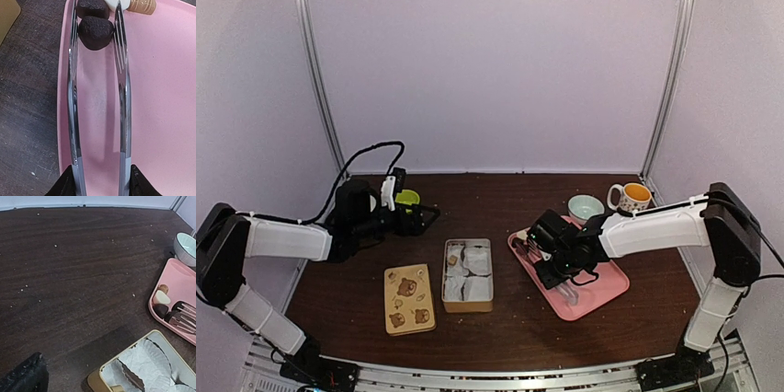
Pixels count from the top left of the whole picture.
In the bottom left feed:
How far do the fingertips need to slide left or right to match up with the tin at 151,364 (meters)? Around 0.042 m right.
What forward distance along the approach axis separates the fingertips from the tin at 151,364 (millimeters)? 118 mm along the approach axis.
